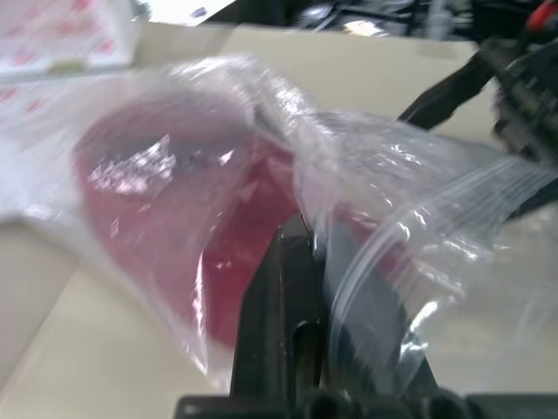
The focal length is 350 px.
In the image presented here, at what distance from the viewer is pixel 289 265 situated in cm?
6.9

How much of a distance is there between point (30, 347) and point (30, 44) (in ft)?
1.102

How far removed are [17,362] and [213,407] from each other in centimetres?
17.9

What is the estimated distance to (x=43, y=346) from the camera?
17.7 cm

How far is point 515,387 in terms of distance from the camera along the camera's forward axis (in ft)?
0.566

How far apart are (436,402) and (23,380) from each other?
197 millimetres

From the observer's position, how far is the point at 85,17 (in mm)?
381

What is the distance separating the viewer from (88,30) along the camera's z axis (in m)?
0.377

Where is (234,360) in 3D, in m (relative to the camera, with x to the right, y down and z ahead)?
(-0.008, 0.026, 0.060)

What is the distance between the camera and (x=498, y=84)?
190 millimetres

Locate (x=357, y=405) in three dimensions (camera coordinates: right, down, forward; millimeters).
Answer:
(12, 29, 50)

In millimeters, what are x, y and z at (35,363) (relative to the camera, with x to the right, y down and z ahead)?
(-123, 78, 172)

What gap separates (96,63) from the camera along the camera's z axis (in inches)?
15.05

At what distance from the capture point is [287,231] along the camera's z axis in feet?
0.262

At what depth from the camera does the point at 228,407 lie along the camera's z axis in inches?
1.94
